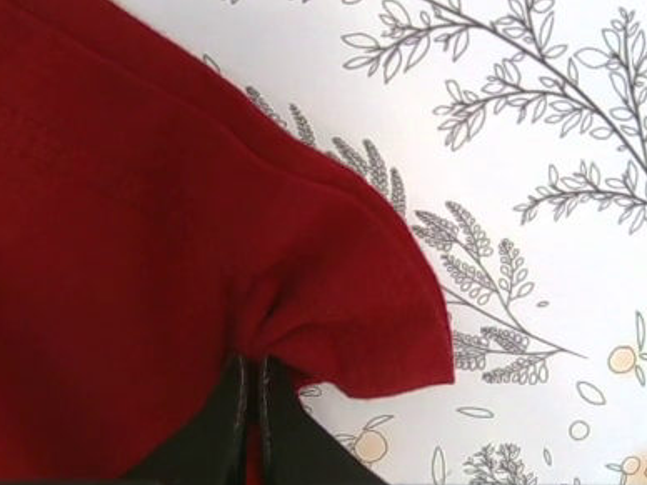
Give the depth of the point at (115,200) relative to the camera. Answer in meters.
0.137 m

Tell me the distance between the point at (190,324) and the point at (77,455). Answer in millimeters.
43 mm

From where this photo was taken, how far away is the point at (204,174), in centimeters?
14.0 cm

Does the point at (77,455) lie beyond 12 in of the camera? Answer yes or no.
no

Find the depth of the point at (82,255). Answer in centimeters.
13.7 cm

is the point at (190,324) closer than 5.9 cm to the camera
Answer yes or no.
no

